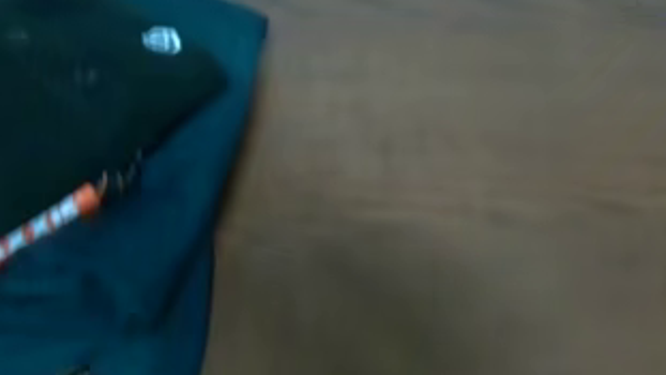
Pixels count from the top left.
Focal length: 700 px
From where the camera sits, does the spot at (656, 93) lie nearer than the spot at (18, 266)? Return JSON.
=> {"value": false}
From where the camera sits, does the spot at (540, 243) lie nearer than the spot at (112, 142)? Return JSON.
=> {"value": false}
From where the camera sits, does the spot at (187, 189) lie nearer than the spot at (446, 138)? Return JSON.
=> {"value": true}
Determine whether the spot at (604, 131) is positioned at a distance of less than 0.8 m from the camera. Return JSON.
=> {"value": true}
